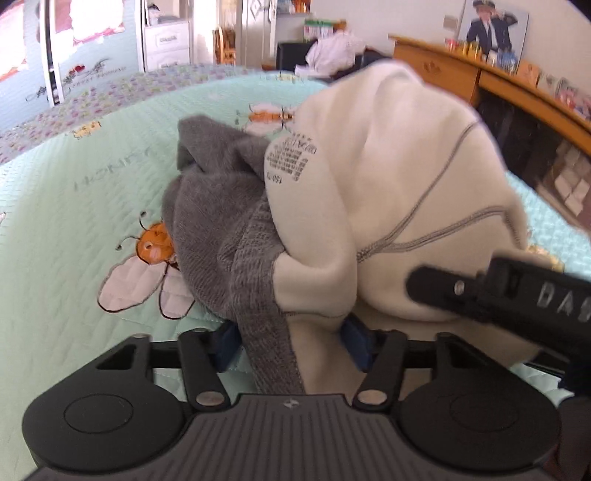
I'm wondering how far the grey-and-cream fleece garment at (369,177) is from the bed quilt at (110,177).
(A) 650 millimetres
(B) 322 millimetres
B

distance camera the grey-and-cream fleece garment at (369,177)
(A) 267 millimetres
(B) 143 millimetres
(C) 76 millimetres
B

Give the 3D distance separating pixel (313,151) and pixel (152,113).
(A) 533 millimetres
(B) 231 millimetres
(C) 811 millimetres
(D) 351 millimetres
A

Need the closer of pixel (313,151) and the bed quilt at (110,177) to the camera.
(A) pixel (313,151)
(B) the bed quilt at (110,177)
A

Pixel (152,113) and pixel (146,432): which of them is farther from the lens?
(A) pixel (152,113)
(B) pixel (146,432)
A

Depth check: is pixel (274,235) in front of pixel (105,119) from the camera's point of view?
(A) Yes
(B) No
A

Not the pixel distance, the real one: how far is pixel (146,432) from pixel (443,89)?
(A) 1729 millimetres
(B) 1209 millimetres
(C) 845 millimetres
B

